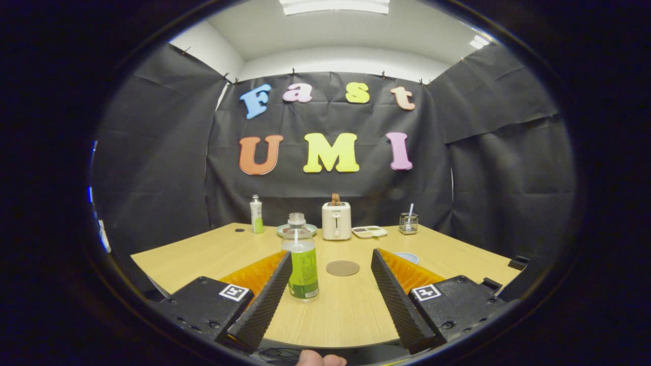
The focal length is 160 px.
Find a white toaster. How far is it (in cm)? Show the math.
Location: (335, 220)
Edges: (322, 221), (350, 220)
Apparent size = sqrt((350 - 322)^2 + (221 - 220)^2) = 28 px
Real size: about 12.2 cm
Distance = focal length * real size / apparent size = 160 * 12.2 / 28 = 69.7 cm
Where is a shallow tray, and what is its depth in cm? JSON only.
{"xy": [370, 232], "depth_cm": 72.4}
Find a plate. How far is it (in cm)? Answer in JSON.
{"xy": [280, 229], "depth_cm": 76.4}
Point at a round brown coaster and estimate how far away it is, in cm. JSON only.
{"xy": [342, 268], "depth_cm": 39.4}
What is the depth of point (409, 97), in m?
1.020
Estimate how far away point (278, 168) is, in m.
1.000
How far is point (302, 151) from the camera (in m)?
1.024
